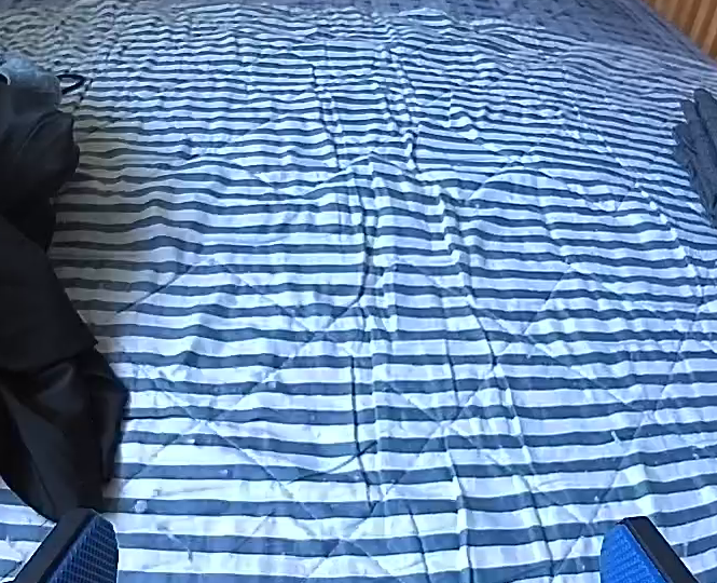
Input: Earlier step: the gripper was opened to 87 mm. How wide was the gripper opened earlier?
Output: 87 mm
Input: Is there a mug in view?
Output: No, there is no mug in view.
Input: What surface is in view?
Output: It is a wrinkled, quilted cloth with blue and white stripes, probably on a bed.
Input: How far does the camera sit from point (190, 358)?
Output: From the lens, point (190, 358) is about 0.417 meters away.
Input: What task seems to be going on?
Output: Possibly tidying or handling fabric items
